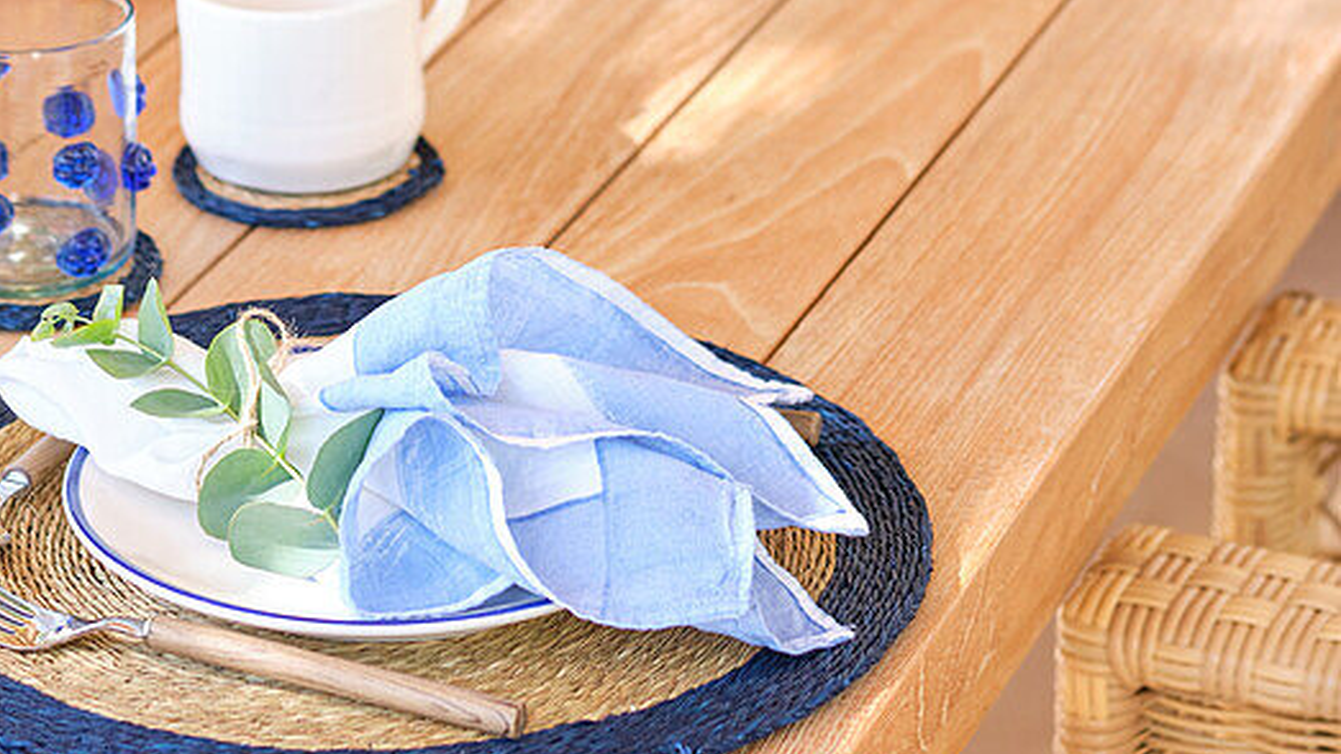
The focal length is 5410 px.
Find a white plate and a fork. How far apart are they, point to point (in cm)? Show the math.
White plate: at (226, 580), depth ≈ 178.8 cm
Fork: at (188, 637), depth ≈ 176.9 cm
Gap in the image plane ≈ 1.9 cm
Depth gap = 178.8 - 176.9 = 1.9 cm
Distance = sqrt(gap in the image plane^2 + depth gap^2) = sqrt(1.9^2 + 1.9^2) = 2.7 cm
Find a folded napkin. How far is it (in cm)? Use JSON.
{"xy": [516, 452], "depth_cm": 178.6}
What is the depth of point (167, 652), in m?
1.773
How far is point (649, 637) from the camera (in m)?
1.777
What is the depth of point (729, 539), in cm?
176.2
